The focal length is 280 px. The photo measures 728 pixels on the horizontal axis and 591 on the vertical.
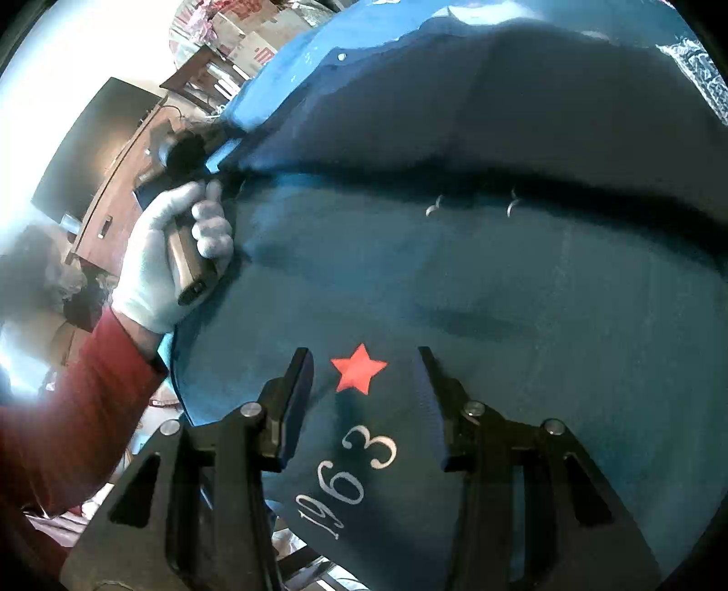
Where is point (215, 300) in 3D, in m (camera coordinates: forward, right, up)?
(0.208, -0.117, -0.010)

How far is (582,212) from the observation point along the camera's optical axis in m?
0.101

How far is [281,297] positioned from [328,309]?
0.131ft

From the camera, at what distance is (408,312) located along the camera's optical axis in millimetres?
132

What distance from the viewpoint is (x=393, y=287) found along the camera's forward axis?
0.142m

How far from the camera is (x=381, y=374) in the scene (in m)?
0.124

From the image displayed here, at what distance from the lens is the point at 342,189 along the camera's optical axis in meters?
0.187

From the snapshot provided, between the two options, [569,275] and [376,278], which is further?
[376,278]

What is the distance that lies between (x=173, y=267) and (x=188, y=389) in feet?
0.323

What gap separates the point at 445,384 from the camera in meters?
0.088

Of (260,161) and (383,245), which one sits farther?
(260,161)

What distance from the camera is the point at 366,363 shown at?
0.427 feet

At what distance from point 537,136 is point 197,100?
1862 mm

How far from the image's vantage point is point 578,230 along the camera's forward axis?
3.92 inches

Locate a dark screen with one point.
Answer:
(91, 136)

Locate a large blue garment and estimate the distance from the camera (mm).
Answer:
[500,282], 114 mm

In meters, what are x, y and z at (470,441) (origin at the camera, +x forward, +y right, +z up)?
(0.064, 0.031, -0.042)

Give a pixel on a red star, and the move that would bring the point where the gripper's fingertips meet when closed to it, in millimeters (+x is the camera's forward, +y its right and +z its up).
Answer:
(359, 368), offset (1, -1, -3)

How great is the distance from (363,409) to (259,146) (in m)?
0.247
